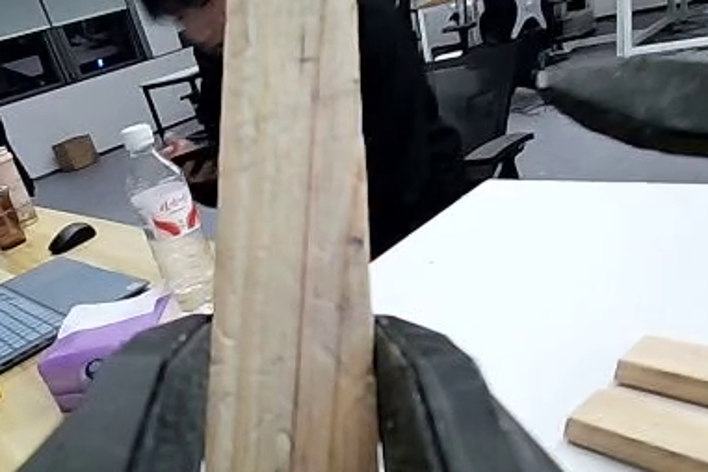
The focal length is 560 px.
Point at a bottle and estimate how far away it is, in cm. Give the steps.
Position in the image: (158, 192)
Endpoints: (143, 227), (196, 205)
Apparent size = sqrt((196 - 143)^2 + (227 - 205)^2) = 57 px
Real size: about 6.1 cm
Depth = focal length * real size / apparent size = 560 * 6.1 / 57 = 59.9 cm
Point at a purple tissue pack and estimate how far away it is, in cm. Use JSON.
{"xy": [67, 365], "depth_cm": 51.9}
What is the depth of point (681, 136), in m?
0.14
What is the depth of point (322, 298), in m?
0.09
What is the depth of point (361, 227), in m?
0.10
